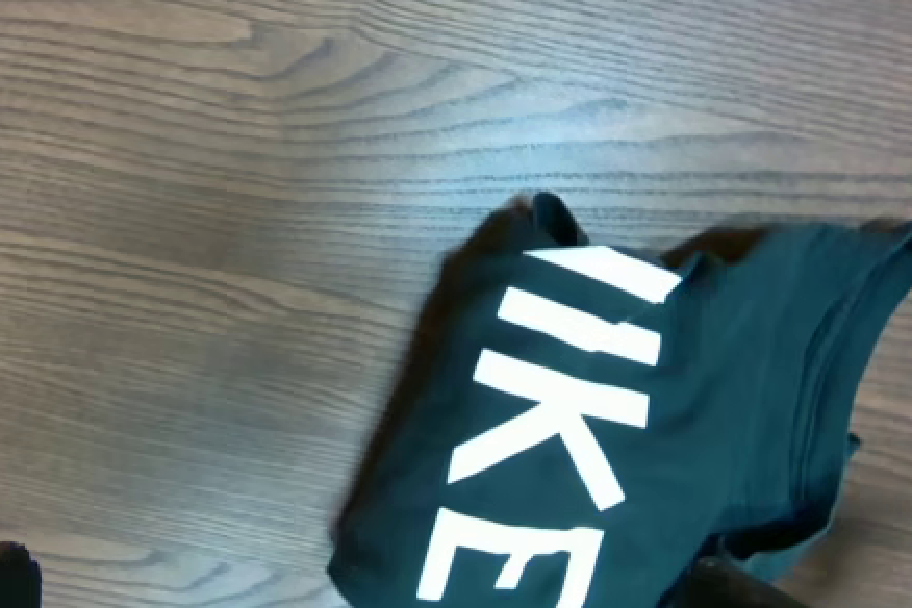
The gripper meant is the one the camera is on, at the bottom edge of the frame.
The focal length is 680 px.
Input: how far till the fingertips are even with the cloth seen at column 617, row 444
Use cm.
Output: 19 cm along the approach axis.
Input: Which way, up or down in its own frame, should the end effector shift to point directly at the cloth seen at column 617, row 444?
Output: Move down.
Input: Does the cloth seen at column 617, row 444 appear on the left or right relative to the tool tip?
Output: Right, as far as I can tell.
